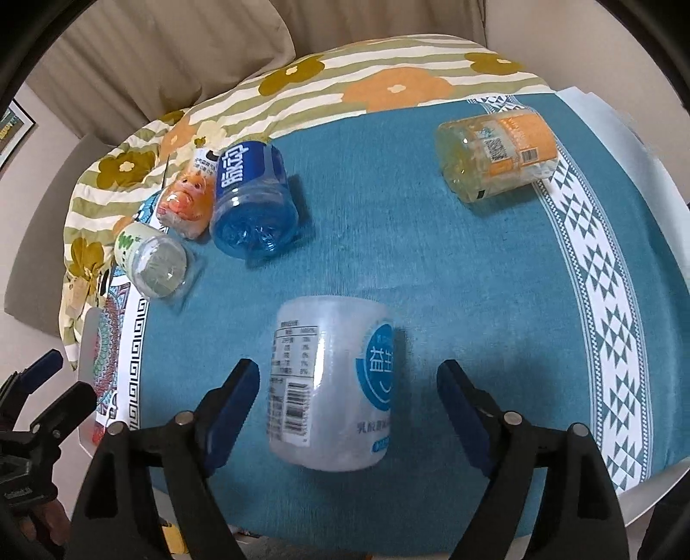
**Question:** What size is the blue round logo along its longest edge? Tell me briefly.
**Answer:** Looks like 3.1 cm.

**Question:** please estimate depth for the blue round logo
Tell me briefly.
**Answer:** Depth: 10.7 cm.

